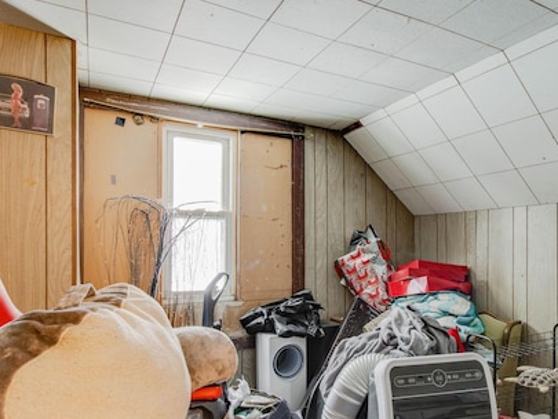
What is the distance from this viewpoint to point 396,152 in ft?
10.5

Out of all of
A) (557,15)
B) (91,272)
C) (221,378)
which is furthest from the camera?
(91,272)

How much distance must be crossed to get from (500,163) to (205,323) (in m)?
2.03

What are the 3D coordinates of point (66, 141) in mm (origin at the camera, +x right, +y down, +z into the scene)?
(-983, -311, 2170)

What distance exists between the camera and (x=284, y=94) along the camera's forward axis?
9.23 ft

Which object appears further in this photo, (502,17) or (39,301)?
(39,301)

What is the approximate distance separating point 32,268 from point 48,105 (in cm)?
75

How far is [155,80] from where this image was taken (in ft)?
8.96

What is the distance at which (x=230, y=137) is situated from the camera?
327cm

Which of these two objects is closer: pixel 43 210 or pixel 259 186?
pixel 43 210

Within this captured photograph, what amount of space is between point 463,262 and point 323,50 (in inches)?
76.0

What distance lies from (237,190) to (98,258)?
3.38ft

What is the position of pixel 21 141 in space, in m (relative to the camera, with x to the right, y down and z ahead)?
(-1.14, -0.30, 2.11)

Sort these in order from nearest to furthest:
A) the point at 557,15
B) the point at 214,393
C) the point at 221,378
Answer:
the point at 221,378, the point at 557,15, the point at 214,393

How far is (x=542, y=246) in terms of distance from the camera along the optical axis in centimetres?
250

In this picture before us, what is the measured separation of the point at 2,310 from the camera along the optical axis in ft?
3.97

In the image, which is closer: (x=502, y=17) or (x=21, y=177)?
(x=502, y=17)

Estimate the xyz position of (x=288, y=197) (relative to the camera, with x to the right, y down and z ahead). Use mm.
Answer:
(90, -86, 3359)

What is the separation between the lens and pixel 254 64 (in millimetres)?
2395

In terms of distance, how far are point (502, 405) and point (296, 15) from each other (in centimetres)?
242

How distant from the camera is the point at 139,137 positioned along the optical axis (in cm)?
301

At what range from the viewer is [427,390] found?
1431 mm

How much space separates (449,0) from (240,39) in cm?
98
